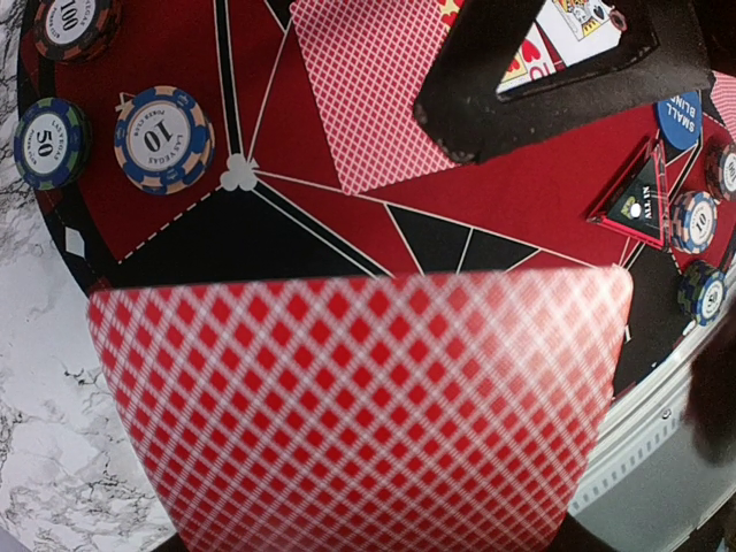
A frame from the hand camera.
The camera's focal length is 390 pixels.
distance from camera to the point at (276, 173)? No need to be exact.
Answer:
about 152mm
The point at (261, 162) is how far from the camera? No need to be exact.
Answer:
about 150mm
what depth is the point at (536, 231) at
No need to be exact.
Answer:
about 180mm
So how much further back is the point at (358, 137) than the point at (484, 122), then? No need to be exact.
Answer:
about 90mm
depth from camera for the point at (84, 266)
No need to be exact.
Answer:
about 148mm
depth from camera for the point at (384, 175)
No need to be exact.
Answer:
about 160mm
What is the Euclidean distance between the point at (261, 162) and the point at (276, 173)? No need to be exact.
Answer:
about 8mm
